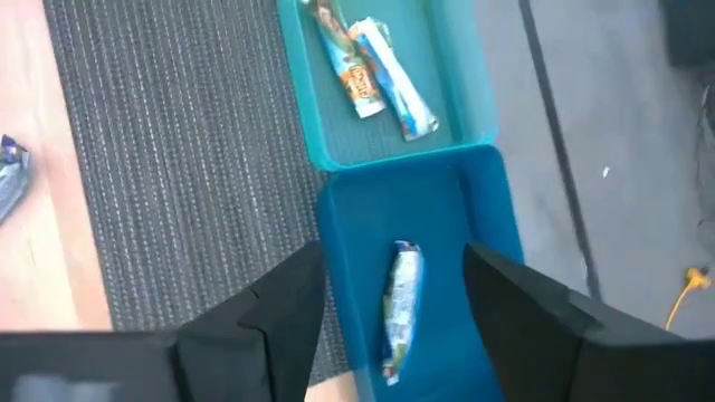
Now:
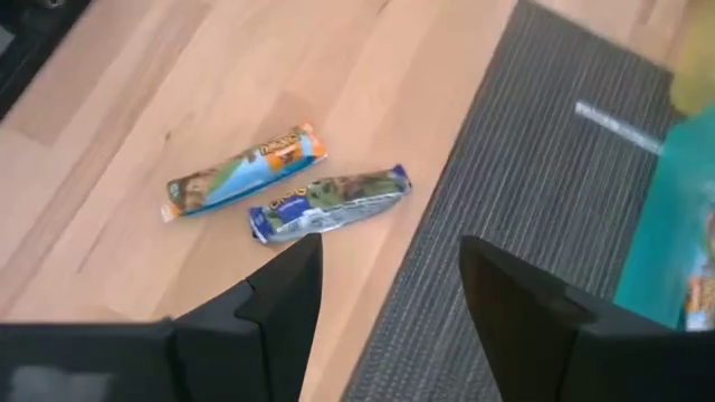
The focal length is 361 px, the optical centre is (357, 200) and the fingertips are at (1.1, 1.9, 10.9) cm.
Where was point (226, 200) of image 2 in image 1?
out of view
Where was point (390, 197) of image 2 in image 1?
[5, 177]
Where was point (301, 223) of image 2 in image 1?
out of view
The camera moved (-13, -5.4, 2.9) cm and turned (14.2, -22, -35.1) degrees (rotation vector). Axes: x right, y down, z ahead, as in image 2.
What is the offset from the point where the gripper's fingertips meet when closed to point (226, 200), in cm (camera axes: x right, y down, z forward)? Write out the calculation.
In image 1: out of view, so can't triangulate
Depth by eye ≈ 29.1 cm
Right of the camera = (x - centre x) × depth / focal length = (226 - 357) × 29.1 / 361 = -10.6 cm
Down from the camera = (y - centre y) × depth / focal length = (200 - 200) × 29.1 / 361 = 0.0 cm
Offset = (right, down, depth) - fingertips = (-10.6, 0.0, 29.1) - (1.1, 1.9, 10.9) = (-11.7, -1.9, 18.2) cm
Is that point where the fingertips would close? no
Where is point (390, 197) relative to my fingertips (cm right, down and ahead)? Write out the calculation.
In image 1: (5, 177)
Lens distortion: small
With the camera's turn undone = (5, 177) rotated by (-14.2, 22, 35.1) degrees = (242, 142)
Parallax in x = 242 - 390 = -148 px
Pixels from centre = 242 - 357 = -115 px
Depth = (focal length × move right - pixels from centre × move ahead) / parallax = (361 × (-13) - (-115) × 2.9) / (-148) = (-4693 - (-333.5)) / (-148) = -4359.5 / (-148) = 29.5 cm
Right of the camera = (x - centre x) × depth / focal length = (390 - 357) × 29.5 / 361 = 2.7 cm
Down from the camera = (y - centre y) × depth / focal length = (197 - 200) × 29.5 / 361 = -0.2 cm
Offset = (right, down, depth) - fingertips = (2.7, -0.2, 29.5) - (1.1, 1.9, 10.9) = (1.6, -2.1, 18.6) cm
Is that point where the fingertips would close? no
